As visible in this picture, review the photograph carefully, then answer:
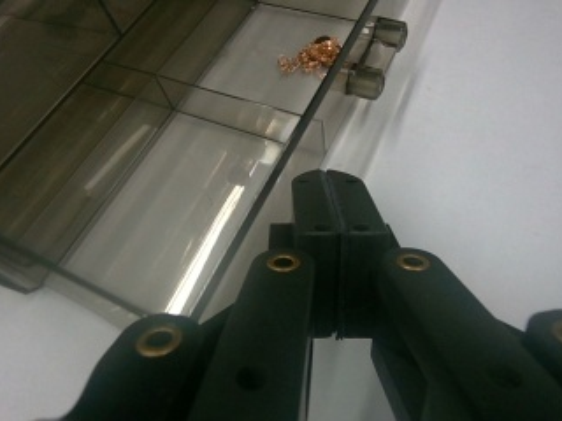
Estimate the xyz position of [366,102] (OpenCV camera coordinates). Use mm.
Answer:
(33, -41, 145)

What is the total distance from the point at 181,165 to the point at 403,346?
10.8cm

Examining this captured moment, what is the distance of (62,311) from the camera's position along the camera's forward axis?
4.92 inches

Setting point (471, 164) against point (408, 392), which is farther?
point (471, 164)

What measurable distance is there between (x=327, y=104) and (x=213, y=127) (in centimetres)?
4.6

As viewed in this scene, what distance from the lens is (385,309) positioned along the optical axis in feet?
0.229

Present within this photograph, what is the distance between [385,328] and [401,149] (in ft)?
0.251

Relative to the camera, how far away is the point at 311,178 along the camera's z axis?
10.1 centimetres

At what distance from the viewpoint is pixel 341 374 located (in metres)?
0.100

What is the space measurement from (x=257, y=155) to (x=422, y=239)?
0.065m

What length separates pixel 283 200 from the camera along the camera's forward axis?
0.412ft

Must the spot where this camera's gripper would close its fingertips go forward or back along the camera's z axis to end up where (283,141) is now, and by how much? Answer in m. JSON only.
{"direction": "forward", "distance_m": 0.035}

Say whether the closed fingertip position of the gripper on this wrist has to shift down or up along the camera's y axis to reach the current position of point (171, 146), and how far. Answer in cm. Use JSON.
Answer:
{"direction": "up", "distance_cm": 2.1}

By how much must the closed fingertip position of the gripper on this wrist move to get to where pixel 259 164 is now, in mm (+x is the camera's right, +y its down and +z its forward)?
(-18, -12, 32)

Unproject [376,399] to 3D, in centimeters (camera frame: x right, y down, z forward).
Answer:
(2.4, 4.8, 9.5)

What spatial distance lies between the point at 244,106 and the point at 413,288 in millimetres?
114

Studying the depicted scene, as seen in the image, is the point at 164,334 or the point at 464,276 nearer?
the point at 164,334

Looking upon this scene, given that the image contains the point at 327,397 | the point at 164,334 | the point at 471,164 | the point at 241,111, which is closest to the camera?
the point at 164,334

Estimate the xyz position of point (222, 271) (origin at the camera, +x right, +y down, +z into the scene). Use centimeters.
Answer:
(-1.7, 1.8, 11.5)

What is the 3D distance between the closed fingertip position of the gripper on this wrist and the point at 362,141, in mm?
40

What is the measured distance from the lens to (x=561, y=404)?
0.042m

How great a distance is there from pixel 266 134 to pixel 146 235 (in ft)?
0.187

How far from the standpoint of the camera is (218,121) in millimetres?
154

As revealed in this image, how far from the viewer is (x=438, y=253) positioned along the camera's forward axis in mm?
110

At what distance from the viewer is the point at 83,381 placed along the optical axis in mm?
112

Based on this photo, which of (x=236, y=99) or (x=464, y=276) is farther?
(x=236, y=99)

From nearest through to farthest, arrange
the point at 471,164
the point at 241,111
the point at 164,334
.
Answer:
the point at 164,334, the point at 471,164, the point at 241,111
